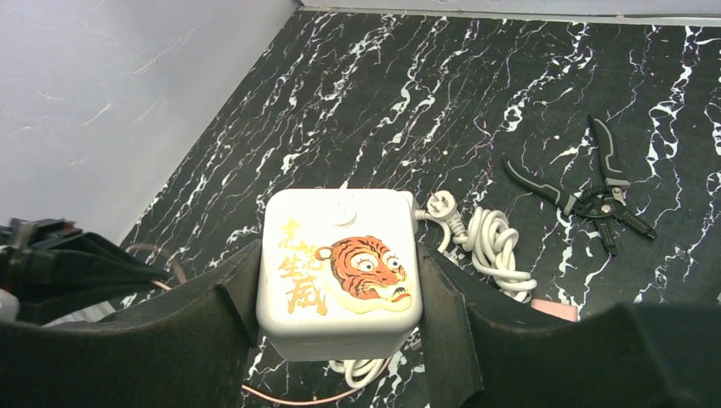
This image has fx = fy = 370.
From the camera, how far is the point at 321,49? I'd estimate 0.720 meters.
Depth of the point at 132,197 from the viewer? Around 0.746 meters.
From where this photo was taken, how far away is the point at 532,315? Its depth is about 0.073 meters.
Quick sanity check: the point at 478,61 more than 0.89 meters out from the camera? No
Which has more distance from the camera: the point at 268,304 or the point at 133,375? The point at 268,304 is the farther one.
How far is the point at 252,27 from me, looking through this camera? About 0.826 meters from the camera.
